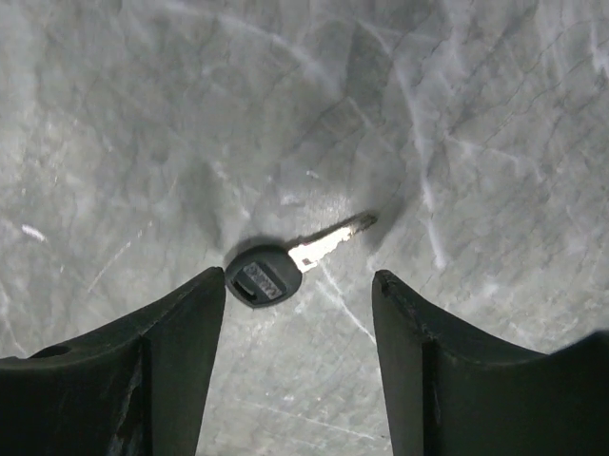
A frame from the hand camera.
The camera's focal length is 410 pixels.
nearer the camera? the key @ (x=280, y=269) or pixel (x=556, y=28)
When the key @ (x=280, y=269) and pixel (x=556, y=28) are compared by distance to the camera, the closer is pixel (x=556, y=28).
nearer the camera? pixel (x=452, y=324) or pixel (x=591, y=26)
When pixel (x=452, y=324) and pixel (x=591, y=26) are compared by distance to the camera, the closer is pixel (x=452, y=324).
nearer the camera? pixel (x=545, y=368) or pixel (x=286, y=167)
When pixel (x=545, y=368) and pixel (x=286, y=167) are compared by distance to the camera, the closer is pixel (x=545, y=368).
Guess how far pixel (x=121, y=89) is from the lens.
The depth of pixel (x=121, y=89) is 125 millimetres.
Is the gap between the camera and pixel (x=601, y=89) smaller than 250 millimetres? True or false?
True
